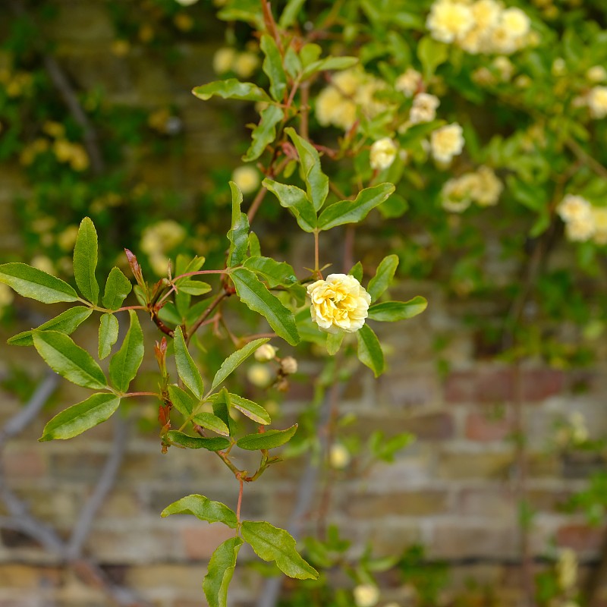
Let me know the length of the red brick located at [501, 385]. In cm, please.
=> 21.4
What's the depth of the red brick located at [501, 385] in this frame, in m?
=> 1.693
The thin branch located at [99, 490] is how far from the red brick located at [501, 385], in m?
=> 0.751
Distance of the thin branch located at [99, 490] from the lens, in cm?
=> 170.3
